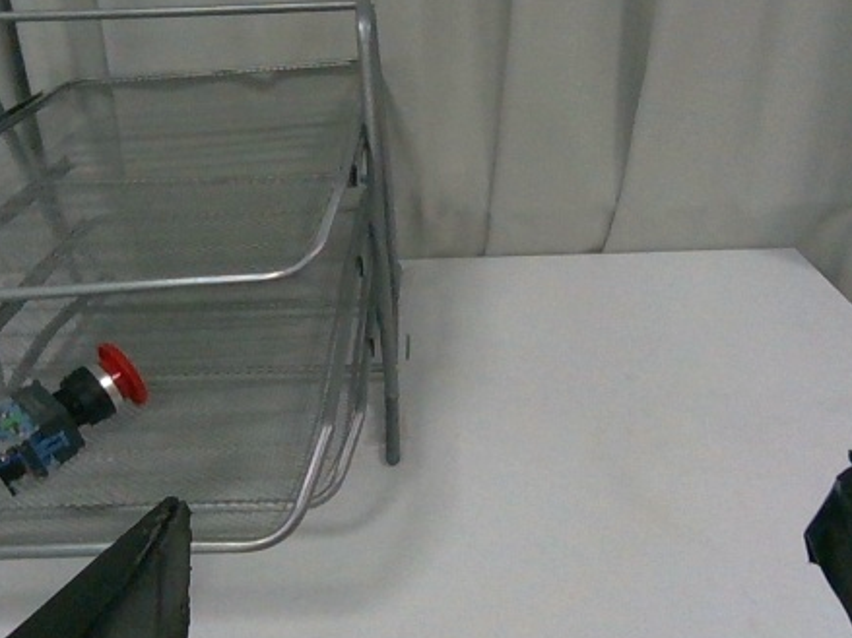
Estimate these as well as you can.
Along the gripper's pointing direction, the rack at (x=288, y=522) lies ahead of the fingertips by 15.9cm.
Relative to the gripper, the rack at (x=288, y=522) is on the left.
The up/down move of the end effector in its own frame that lines it up with the rack at (x=288, y=522) is 15.9cm down.
